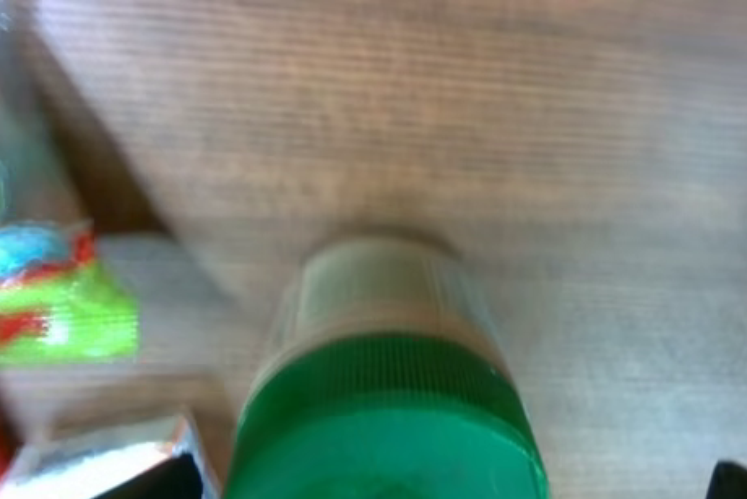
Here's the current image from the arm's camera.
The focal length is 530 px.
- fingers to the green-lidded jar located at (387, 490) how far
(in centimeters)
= 1.4
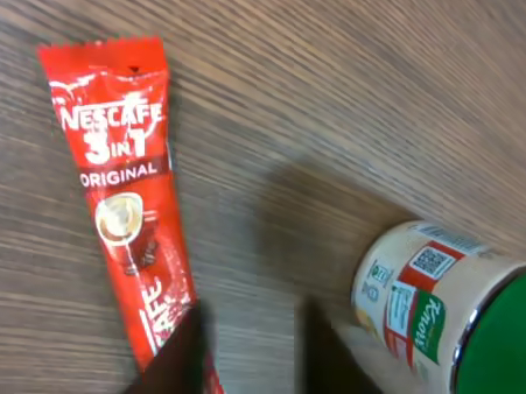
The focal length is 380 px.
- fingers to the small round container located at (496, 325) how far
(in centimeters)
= 9.1
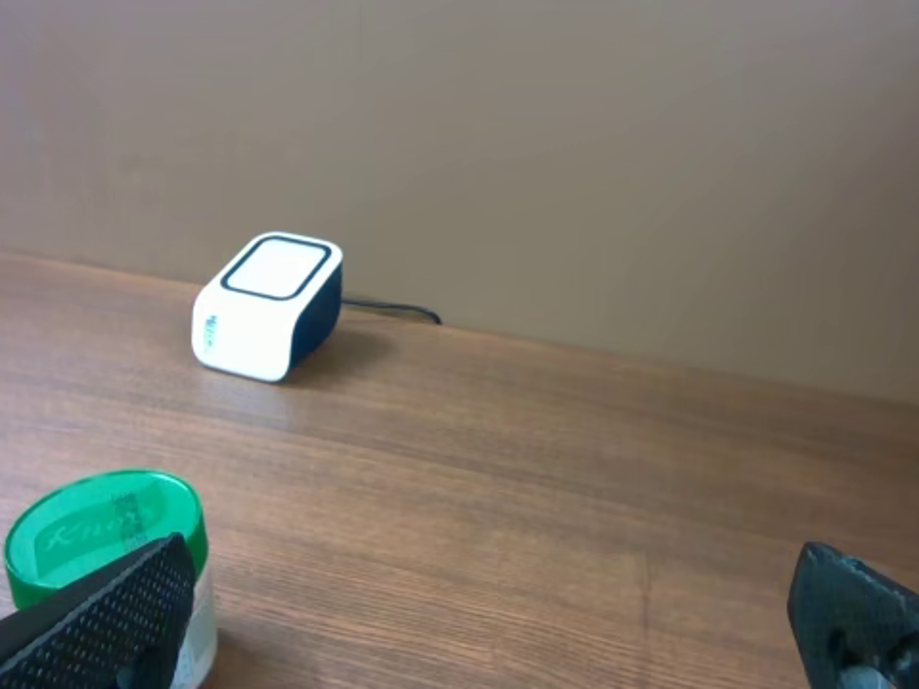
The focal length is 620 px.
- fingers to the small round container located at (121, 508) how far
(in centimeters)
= 20.3
